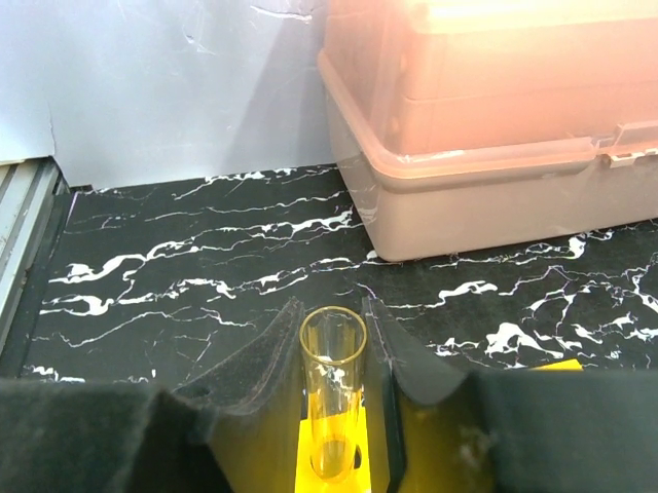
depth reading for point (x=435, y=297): 14.5 in
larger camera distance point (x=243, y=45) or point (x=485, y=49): Point (x=243, y=45)
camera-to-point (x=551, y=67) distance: 11.2 in
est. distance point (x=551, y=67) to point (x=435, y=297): 7.4 in
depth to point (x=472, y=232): 14.7 in
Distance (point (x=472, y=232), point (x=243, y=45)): 11.7 in
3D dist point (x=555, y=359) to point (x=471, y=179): 5.9 in
